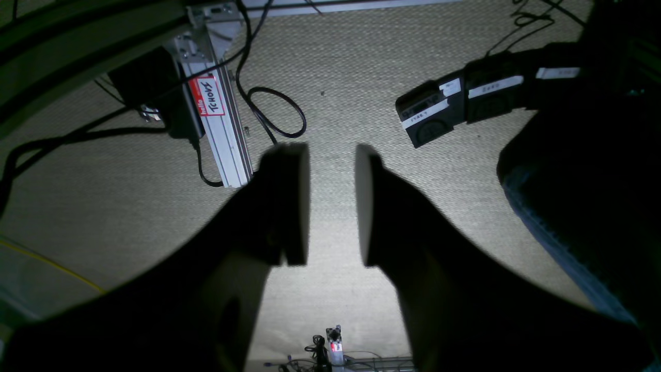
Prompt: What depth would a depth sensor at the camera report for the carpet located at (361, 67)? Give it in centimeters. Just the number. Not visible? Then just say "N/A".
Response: 59.1

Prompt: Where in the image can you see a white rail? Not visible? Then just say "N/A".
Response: (219, 129)

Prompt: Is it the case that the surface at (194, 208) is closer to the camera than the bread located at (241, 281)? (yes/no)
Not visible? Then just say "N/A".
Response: N/A

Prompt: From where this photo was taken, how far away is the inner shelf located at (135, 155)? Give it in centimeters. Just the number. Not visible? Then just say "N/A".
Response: N/A

